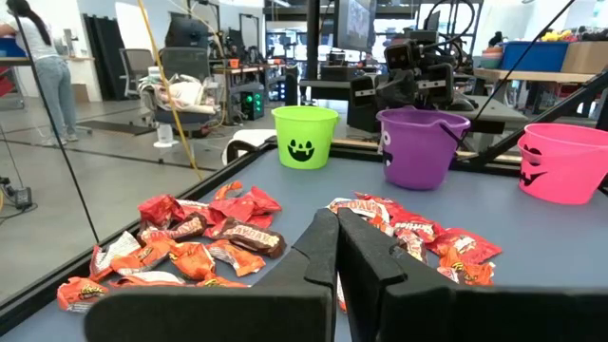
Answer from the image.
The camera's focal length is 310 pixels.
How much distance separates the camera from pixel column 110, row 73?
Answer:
5.23 meters
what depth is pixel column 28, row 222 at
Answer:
2.04 meters
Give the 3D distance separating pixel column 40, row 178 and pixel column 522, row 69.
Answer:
3.72 meters
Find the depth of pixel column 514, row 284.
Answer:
0.35 meters
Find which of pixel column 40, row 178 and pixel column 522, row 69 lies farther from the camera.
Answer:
Pixel column 40, row 178
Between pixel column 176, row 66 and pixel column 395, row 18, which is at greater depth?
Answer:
Pixel column 395, row 18
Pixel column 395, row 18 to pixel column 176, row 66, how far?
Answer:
3.00 meters
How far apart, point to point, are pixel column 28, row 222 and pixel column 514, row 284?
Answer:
2.70 meters
